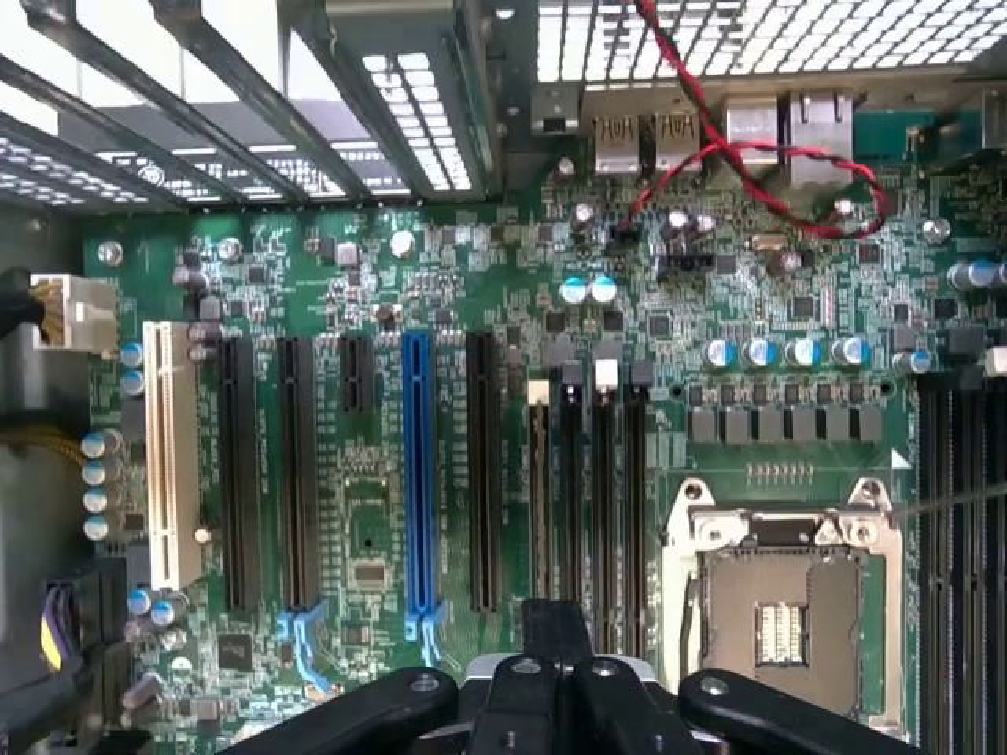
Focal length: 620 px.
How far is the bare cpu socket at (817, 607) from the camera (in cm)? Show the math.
True size: about 7.7 cm
Opposite edges: (663, 607), (902, 607)
Size in pixels = 902 - 663 = 239 px
Depth = focal length * true size / size in pixels = 620 * 7.7 / 239 = 20.0 cm
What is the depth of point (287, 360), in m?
0.20
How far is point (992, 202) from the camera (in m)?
0.20
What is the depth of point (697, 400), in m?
0.20
